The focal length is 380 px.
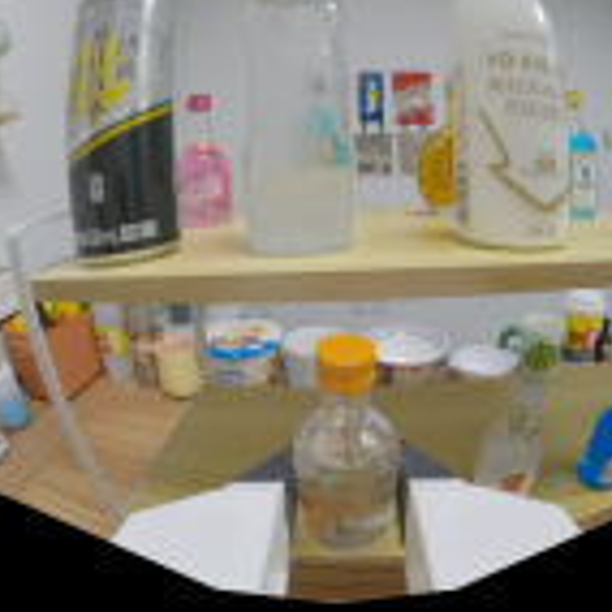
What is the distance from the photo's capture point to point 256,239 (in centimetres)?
14.5

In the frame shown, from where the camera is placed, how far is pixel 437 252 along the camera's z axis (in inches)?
5.33

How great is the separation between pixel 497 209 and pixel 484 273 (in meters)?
0.030

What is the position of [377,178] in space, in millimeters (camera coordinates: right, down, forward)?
(357, -644, 1815)

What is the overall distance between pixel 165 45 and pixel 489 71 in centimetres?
13.9

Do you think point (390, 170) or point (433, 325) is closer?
point (390, 170)

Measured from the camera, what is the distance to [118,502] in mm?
391

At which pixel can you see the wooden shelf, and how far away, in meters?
(394, 260), 0.126 meters

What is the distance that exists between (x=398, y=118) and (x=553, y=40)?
6.053ft

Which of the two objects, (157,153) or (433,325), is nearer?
(157,153)

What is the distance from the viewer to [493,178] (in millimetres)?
123

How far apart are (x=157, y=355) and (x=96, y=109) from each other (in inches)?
21.69

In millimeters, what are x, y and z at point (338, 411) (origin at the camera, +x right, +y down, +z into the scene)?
(8, 29, 100)

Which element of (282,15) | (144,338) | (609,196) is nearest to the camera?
(282,15)

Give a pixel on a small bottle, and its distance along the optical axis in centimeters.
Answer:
(346, 467), 10.0 centimeters

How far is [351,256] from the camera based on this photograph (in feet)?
0.449

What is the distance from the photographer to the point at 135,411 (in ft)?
1.944

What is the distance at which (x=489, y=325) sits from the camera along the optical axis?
2001 millimetres

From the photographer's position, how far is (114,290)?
13.5cm
